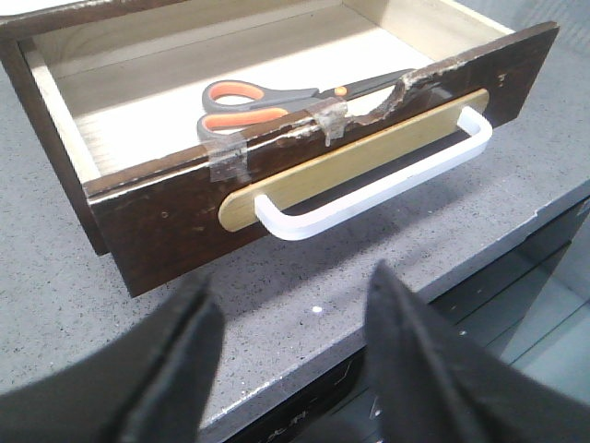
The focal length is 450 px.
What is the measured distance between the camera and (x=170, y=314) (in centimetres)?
9.3

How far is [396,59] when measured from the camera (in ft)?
1.32

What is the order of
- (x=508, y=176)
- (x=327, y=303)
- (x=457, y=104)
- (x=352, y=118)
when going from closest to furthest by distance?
(x=352, y=118)
(x=457, y=104)
(x=327, y=303)
(x=508, y=176)

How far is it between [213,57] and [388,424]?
36.2 centimetres

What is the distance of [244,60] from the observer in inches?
15.76

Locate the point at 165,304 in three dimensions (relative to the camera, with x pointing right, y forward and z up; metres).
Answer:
(-0.028, 0.098, -0.022)

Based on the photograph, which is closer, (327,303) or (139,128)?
(139,128)

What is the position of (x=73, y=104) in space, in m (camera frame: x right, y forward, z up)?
(-0.171, 0.350, 0.074)

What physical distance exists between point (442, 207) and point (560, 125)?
209 millimetres

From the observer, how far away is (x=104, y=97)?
0.36 metres

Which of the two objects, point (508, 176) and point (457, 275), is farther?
point (508, 176)

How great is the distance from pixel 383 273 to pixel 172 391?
0.06 m

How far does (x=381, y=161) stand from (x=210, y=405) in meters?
0.20

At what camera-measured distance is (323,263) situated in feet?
1.30

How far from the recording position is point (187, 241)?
0.783ft

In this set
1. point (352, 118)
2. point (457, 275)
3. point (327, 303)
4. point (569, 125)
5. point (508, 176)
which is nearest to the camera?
point (352, 118)

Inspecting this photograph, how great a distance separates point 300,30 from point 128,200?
0.30 metres

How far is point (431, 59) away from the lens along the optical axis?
1.306 feet

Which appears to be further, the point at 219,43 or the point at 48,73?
the point at 219,43

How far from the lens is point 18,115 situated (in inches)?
22.39

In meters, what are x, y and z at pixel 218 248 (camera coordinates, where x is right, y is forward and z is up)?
(-0.044, 0.257, -0.027)

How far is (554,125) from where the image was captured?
0.53 metres

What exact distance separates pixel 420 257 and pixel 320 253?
8.9 centimetres
